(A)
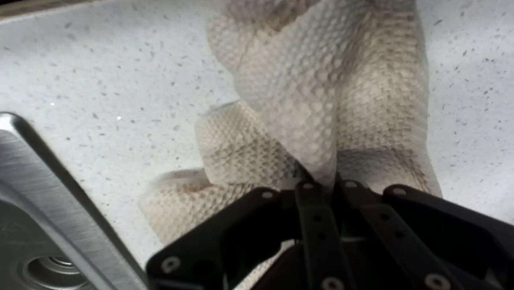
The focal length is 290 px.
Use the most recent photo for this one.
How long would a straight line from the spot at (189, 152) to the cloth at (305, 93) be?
About 92 millimeters.
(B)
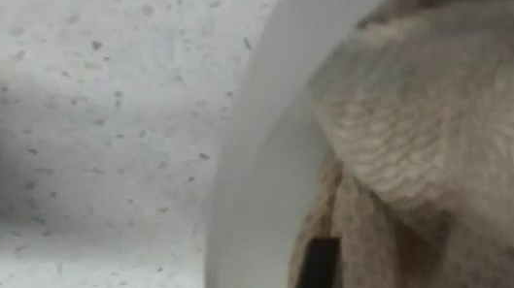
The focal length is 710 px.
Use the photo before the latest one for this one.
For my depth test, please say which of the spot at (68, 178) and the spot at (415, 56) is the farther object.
The spot at (68, 178).
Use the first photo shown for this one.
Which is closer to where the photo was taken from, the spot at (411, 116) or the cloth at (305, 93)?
The cloth at (305, 93).
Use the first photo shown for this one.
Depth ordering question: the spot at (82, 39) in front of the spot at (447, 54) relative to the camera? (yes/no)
Yes.
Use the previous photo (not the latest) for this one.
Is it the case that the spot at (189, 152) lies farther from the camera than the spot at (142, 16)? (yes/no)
Yes.
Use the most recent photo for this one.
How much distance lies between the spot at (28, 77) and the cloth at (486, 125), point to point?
About 130 millimeters.
